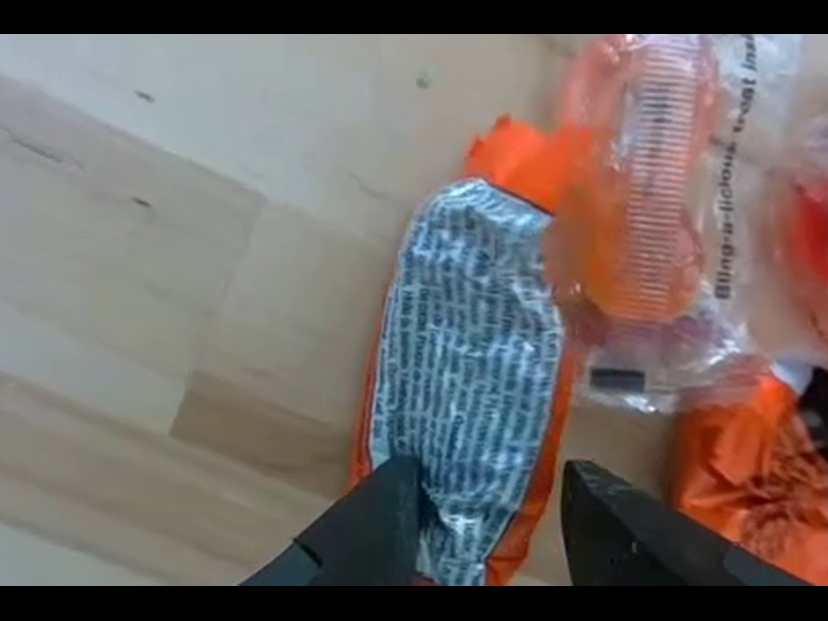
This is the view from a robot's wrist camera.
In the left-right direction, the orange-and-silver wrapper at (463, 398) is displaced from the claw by 0.8 cm to the left.
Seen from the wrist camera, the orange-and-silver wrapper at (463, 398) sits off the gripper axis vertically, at 2.1 cm up.
